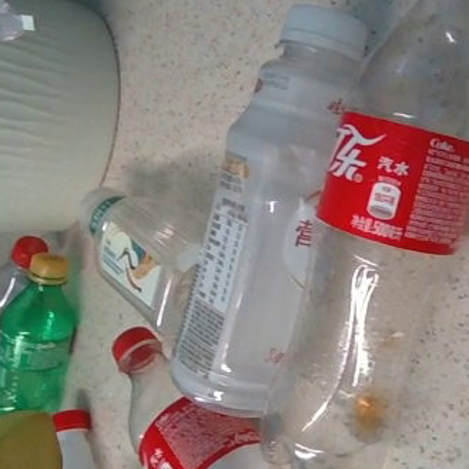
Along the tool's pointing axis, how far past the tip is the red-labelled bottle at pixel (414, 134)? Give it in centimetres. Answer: around 13.1 cm
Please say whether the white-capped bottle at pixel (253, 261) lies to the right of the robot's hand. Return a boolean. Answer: false
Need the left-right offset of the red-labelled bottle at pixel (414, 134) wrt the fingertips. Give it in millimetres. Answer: 32 mm right
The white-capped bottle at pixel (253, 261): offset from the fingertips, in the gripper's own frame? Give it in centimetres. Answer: 3.3 cm left, 5.4 cm down, 15.7 cm forward
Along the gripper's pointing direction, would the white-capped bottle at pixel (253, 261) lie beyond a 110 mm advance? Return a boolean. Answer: true
